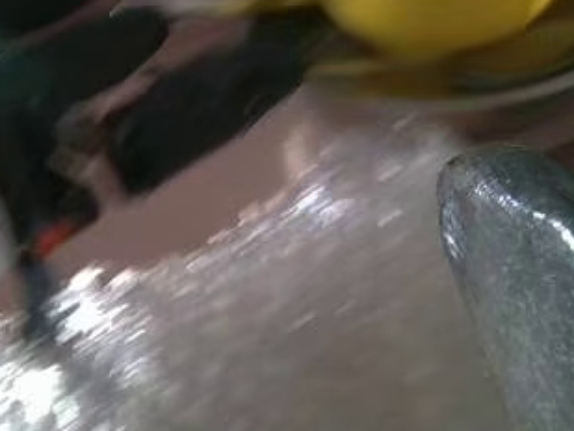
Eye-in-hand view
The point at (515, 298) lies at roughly 9 cm from the camera.
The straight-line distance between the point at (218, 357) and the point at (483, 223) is 12 cm.
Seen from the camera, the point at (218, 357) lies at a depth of 20 cm.
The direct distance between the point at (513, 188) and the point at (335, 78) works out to 21 cm.
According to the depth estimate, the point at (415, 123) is 26 cm from the camera.
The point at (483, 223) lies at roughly 9 cm from the camera.
